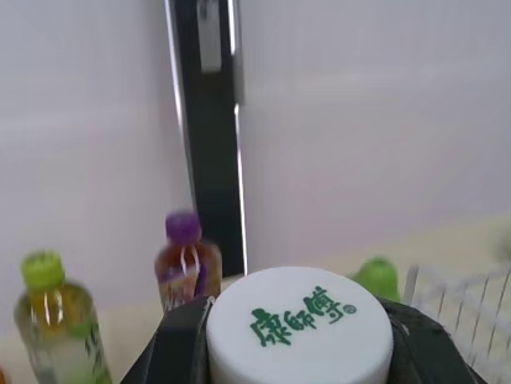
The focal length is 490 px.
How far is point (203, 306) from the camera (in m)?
0.090
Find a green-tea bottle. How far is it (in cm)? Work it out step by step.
Location: (53, 313)
Edge pixels: (27, 344), (97, 325)
Span in pixels = √((97 − 27)² + (344 − 325)²) = 73 px
Real span ≈ 5.6 cm
Distance = focal length × real span ÷ span in pixels = 490 × 5.6 ÷ 73 = 37.6 cm
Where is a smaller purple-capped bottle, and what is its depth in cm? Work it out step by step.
Location: (188, 268)
Edge pixels: (155, 265), (219, 251)
Span in pixels = √((219 − 155)² + (265 − 251)²) = 66 px
Real span ≈ 6.0 cm
Distance = focal length × real span ÷ span in pixels = 490 × 6.0 ÷ 66 = 44.5 cm
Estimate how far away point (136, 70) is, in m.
0.602
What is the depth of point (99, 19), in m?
0.561
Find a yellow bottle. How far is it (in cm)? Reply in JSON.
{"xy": [300, 340], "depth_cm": 7.8}
